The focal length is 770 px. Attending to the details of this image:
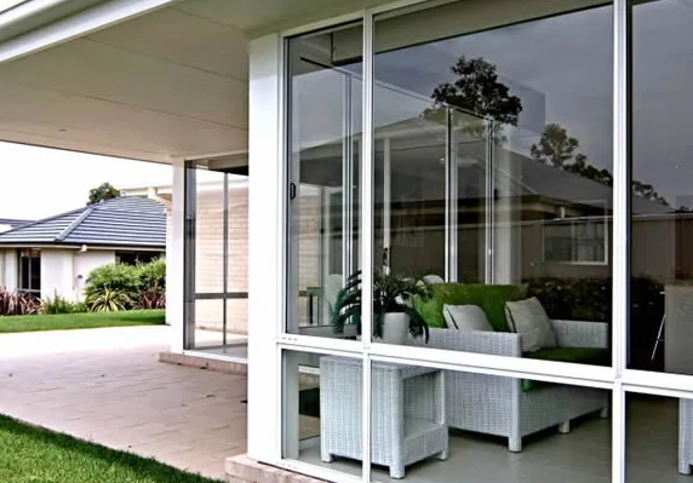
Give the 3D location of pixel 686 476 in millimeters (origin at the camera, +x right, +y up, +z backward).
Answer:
(1524, -1055, -3470)

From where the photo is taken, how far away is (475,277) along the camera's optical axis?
4073mm

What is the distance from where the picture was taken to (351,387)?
13.3 feet

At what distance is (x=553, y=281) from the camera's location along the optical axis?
12.5 feet

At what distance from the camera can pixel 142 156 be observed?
10.0 m

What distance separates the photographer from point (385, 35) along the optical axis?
12.9 ft

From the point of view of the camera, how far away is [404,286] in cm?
395

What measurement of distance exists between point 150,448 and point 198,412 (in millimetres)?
1259

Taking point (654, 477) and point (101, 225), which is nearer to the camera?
point (654, 477)

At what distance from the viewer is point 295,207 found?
428 cm

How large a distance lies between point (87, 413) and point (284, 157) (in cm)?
353

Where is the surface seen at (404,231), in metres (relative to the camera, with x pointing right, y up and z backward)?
(0.30, 0.05, -3.96)

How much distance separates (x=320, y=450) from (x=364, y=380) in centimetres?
55

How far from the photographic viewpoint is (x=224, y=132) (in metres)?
8.06

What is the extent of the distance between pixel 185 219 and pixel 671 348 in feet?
24.7

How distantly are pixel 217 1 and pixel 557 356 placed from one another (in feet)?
7.83

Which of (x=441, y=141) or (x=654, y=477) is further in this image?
(x=441, y=141)

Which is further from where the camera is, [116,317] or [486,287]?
[116,317]

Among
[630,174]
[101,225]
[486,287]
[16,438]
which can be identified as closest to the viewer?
[630,174]

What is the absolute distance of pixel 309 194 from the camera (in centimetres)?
423

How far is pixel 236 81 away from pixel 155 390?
140 inches

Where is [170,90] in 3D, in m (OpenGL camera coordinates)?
(-1.38, 1.18, -5.97)

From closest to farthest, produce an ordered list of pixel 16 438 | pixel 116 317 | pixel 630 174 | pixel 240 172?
pixel 630 174 < pixel 16 438 < pixel 240 172 < pixel 116 317
